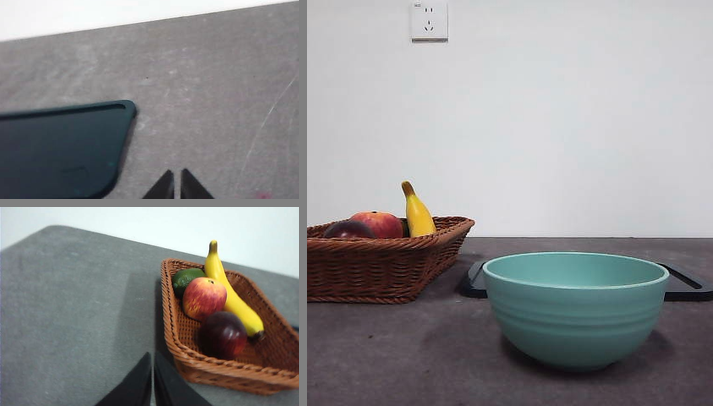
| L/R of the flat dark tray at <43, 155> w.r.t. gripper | left |
